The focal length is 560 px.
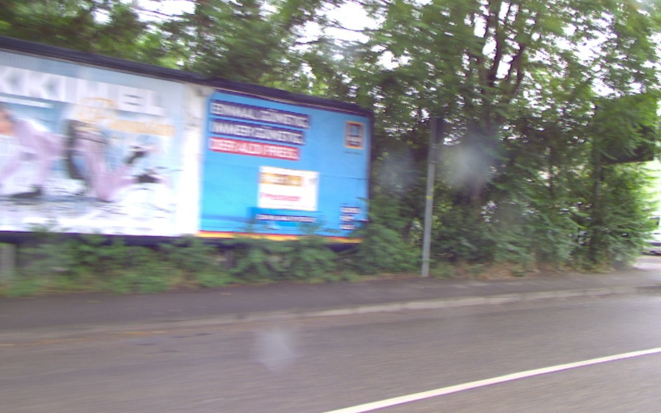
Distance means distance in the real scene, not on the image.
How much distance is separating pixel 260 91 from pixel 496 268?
672 cm

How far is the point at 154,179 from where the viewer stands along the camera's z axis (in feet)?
29.6

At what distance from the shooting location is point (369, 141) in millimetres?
11534

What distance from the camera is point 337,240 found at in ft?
36.8

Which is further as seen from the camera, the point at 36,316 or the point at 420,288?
the point at 420,288

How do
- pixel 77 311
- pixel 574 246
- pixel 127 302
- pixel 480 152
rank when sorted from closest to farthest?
pixel 77 311, pixel 127 302, pixel 480 152, pixel 574 246

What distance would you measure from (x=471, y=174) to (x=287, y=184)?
4.74m

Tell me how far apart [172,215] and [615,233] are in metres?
12.6

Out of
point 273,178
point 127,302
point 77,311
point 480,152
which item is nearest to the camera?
point 77,311

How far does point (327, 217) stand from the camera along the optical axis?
36.2 ft

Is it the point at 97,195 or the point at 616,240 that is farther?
the point at 616,240

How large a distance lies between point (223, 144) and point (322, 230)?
8.27 feet

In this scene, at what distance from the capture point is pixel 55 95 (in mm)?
8144

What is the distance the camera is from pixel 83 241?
326 inches

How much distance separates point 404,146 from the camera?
14.0 meters

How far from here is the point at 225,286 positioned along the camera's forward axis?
30.6ft

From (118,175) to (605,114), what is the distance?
1016 cm

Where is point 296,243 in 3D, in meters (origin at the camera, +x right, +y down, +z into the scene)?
(-0.63, 0.64, 10.16)

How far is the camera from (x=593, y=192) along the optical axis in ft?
55.3

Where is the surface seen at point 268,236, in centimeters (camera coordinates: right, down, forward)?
(-117, 54, 1030)

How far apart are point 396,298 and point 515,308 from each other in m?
2.24

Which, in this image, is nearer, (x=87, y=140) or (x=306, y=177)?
(x=87, y=140)

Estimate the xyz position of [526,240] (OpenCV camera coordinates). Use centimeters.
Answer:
(468, 79, 1381)
